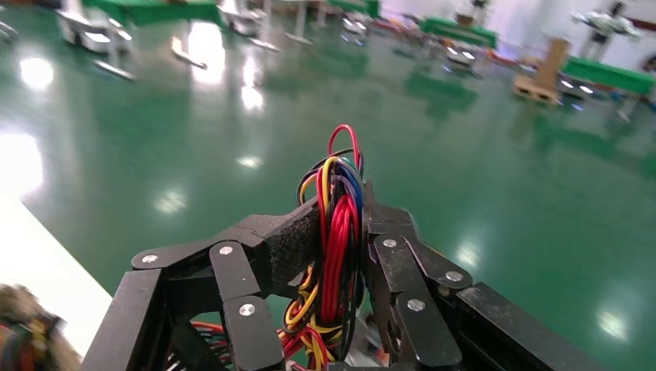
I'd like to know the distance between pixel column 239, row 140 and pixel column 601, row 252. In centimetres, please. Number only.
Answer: 223.7
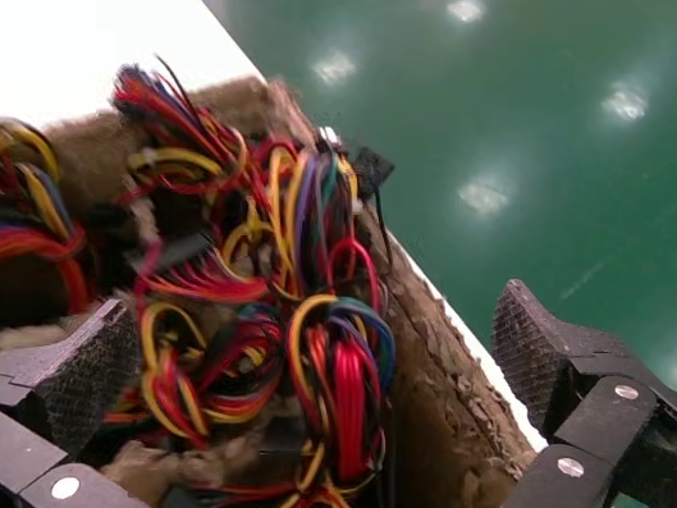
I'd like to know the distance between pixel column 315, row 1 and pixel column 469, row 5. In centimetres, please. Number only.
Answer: 53.9
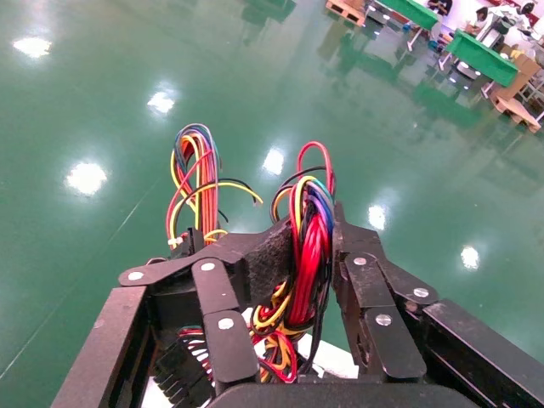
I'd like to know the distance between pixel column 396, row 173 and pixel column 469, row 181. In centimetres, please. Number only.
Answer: 76.1
